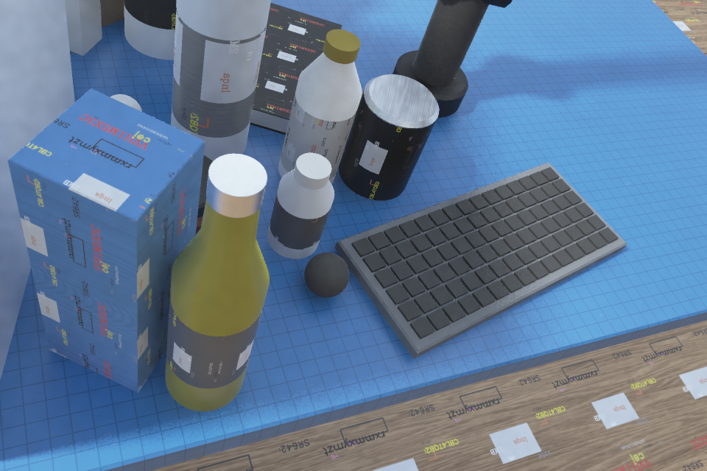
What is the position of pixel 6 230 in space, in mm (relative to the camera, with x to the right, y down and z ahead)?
(-239, -3, 450)

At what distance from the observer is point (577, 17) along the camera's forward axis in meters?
1.029

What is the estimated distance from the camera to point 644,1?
1.126 metres

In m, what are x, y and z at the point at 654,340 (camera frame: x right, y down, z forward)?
(0.888, 0.310, 1.930)

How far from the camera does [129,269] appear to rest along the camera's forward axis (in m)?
0.370

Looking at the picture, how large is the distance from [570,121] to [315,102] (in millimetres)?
420

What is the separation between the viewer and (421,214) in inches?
25.91

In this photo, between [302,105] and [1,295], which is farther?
[302,105]

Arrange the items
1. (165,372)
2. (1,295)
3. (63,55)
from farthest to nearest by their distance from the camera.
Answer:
1. (63,55)
2. (165,372)
3. (1,295)

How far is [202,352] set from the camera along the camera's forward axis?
1.388 ft

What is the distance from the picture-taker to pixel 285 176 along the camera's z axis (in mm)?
561

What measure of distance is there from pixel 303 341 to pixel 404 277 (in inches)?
4.45

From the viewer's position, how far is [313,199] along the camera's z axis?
1.796 ft

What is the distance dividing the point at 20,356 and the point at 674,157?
78.9cm

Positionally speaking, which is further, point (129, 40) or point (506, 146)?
point (506, 146)

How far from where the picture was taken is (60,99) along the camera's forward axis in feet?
1.915

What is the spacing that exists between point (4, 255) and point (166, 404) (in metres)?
0.156
